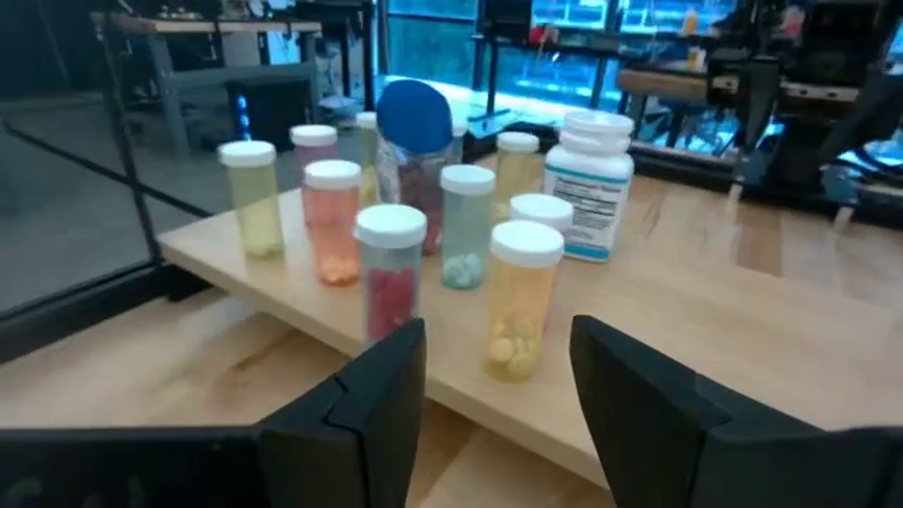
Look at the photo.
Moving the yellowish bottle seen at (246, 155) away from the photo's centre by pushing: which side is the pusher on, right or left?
right
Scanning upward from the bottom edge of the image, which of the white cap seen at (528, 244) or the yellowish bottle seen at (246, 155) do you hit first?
the white cap
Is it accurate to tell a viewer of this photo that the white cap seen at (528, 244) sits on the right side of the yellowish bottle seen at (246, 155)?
yes
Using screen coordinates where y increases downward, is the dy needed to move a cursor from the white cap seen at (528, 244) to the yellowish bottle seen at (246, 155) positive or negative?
negative
